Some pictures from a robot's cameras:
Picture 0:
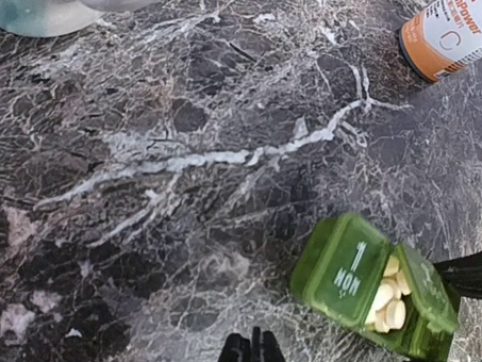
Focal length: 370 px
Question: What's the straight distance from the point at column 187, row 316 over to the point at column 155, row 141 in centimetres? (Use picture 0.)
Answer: Around 7.3 cm.

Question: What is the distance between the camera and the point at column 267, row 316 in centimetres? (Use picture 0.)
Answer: Around 15.2 cm.

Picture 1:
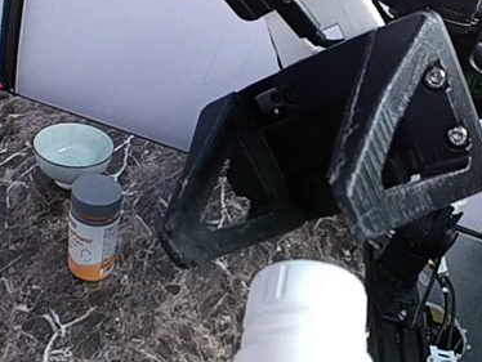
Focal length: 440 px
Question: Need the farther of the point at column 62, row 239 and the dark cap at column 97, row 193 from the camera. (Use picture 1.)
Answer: The point at column 62, row 239.

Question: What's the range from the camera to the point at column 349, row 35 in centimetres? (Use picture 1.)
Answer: Around 17.8 cm.

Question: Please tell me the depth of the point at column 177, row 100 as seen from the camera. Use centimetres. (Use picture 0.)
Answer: Around 15.8 cm.

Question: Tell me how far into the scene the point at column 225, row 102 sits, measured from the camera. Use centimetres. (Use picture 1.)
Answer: Around 18.5 cm.

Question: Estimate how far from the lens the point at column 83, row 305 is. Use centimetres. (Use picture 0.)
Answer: Around 12.2 cm.

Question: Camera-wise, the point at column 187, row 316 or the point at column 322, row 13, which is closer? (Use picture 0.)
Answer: The point at column 187, row 316.

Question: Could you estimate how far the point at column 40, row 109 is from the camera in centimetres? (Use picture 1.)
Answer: Around 72.3 cm.

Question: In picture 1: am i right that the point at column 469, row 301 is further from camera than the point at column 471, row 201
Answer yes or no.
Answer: No.

